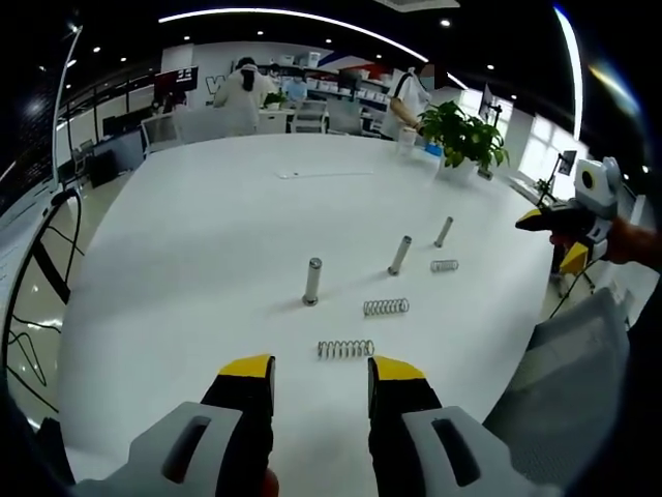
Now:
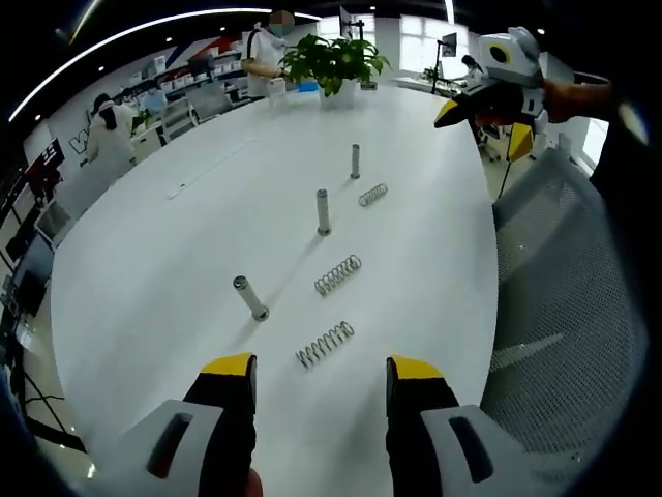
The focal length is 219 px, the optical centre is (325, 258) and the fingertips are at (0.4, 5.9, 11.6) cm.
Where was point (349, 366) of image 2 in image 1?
[359, 376]
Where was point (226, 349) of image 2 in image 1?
[265, 309]
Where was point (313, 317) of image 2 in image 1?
[349, 326]
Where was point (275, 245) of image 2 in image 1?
[349, 260]
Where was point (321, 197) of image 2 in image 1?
[405, 242]
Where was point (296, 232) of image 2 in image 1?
[367, 262]
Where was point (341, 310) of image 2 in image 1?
[374, 333]
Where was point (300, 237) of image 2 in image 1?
[369, 267]
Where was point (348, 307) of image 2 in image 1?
[380, 333]
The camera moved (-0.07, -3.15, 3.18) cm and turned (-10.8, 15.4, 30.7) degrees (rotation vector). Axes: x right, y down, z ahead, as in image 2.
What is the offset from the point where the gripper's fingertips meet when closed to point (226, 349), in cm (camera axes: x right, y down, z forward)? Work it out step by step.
Same point in image 1: (265, 309)
Lens distortion: too large to triangulate
Estimated depth: about 17.9 cm
Right of the camera: about -9.4 cm
Down from the camera: about 8.6 cm
From the fingertips = (right, down, depth) - fingertips = (-9.4, 8.6, 17.9) - (0.4, 5.9, 11.6) = (-9.8, 2.7, 6.3) cm
Is that point where the fingertips would close? no
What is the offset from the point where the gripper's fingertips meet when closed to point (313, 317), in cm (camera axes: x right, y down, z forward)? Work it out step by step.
Same point in image 1: (349, 326)
Lens distortion: small
Without the rotation = (349, 326) rotated by (10.8, -15.4, -30.7) degrees = (312, 278)
Shift in y = 278 - 317 = -39 px
Pixels from centre = 278 - 258 = 20 px
Depth = (focal length * move down - pixels from centre * move ahead) / shift = (219 * (-3.15) - 20 * 3.18) / (-39) = (-689.85 - 63.6) / (-39) = -753.45 / (-39) = 19.3 cm
Right of the camera = (x - centre x) * depth / focal length = (313 - 325) * 19.3 / 219 = -1.1 cm
Down from the camera = (y - centre y) * depth / focal length = (317 - 258) * 19.3 / 219 = 5.2 cm
From the fingertips = (right, down, depth) - fingertips = (-1.1, 5.2, 19.3) - (0.4, 5.9, 11.6) = (-1.5, -0.7, 7.7) cm
Is that point where the fingertips would close? no
